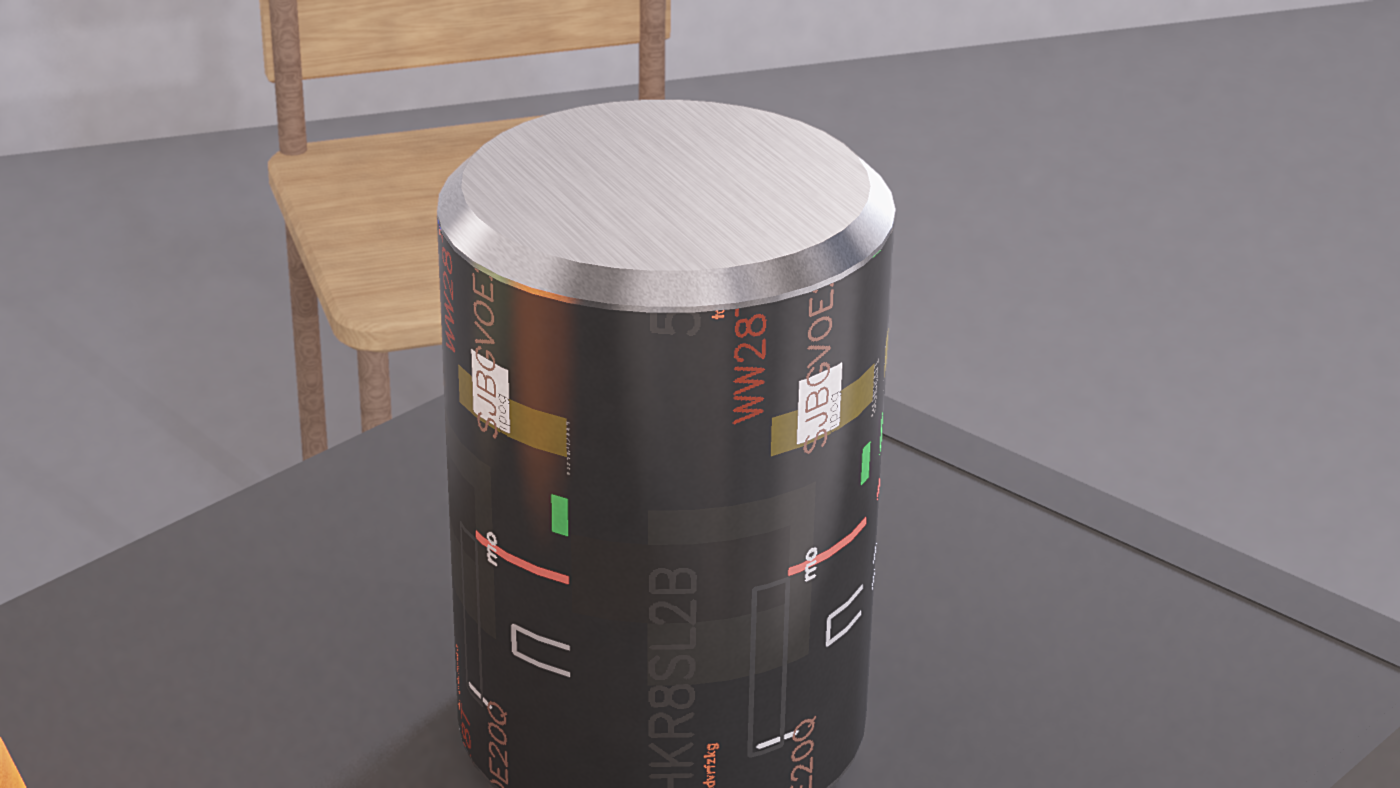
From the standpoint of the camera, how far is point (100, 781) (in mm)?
445

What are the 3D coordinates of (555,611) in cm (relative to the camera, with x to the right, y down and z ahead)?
(-2.3, 3.5, 40.8)

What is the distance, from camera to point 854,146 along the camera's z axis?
3712 mm

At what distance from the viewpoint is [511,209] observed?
0.396m

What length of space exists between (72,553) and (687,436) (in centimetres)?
244.8

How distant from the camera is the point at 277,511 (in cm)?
52.3

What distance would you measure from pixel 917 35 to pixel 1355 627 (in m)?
3.598

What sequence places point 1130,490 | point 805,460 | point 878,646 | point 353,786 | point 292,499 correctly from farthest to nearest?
1. point 1130,490
2. point 292,499
3. point 878,646
4. point 353,786
5. point 805,460

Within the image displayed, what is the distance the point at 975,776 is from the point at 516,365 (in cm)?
12.2

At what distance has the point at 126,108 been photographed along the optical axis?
3.668 meters

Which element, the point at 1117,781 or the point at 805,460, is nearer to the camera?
the point at 805,460

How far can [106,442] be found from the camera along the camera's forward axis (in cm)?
294.0

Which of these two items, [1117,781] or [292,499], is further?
[292,499]

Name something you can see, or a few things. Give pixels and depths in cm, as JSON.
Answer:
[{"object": "can", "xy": [663, 446], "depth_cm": 38.8}]

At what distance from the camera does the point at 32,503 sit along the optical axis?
2.821m

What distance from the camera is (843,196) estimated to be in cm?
40.2

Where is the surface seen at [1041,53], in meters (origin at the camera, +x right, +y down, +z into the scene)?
(0.548, -0.547, 4.044)

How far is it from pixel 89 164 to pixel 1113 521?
326.3cm
